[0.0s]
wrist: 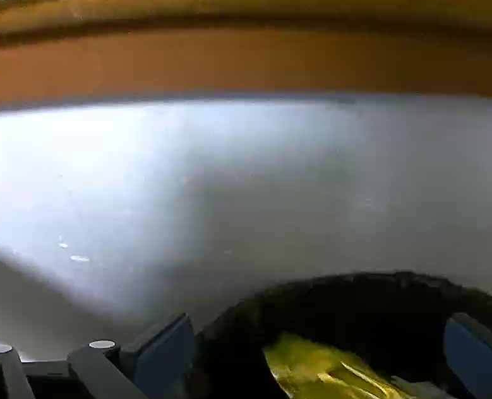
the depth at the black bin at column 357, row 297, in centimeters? Approx. 35.6 cm
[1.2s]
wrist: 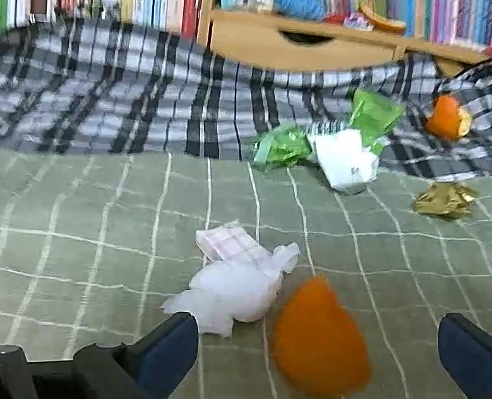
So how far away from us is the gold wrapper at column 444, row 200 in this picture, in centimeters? Approx. 31.4 cm
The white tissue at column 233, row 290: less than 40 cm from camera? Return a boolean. True
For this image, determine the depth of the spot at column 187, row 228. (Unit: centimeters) Approx. 27.7 cm
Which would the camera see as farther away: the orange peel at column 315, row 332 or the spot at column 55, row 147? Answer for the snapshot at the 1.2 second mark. The spot at column 55, row 147
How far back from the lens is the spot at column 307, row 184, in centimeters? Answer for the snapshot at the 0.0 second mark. Approx. 27.9 cm
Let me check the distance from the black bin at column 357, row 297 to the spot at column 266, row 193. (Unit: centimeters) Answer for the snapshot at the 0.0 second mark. Approx. 13.1 cm
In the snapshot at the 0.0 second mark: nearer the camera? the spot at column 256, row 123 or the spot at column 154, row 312 The spot at column 256, row 123
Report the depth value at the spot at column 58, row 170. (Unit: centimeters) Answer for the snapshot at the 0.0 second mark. Approx. 26.6 cm
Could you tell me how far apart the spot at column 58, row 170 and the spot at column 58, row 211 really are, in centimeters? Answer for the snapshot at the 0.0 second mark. Approx. 3.9 cm
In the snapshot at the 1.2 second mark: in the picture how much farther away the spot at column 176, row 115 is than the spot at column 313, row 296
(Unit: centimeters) Approx. 26.2 cm
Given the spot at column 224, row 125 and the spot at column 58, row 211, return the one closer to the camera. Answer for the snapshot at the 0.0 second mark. The spot at column 224, row 125
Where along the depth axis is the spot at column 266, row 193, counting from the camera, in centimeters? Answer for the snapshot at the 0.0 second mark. Approx. 28.4 cm
